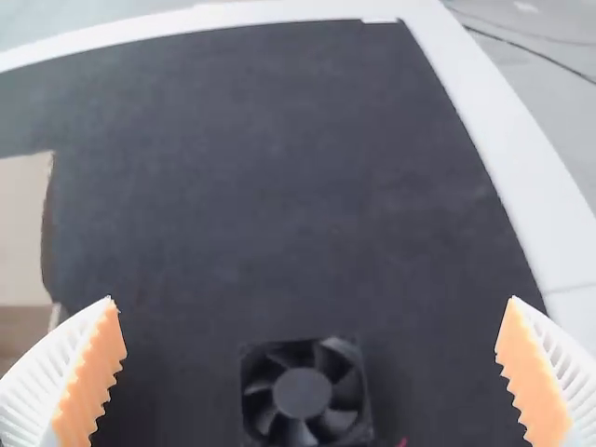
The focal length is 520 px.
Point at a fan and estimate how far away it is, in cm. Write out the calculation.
Position in the image: (303, 392)
Edge pixels: (242, 400), (365, 389)
Size in pixels = sqrt((365 - 242)**2 + (400 - 389)**2) = 123 px
True size ~ 8.9 cm
Depth = focal length * true size / size in pixels = 520 * 8.9 / 123 = 37.6 cm
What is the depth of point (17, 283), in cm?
34.0
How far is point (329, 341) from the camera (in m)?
0.385
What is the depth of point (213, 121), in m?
0.645
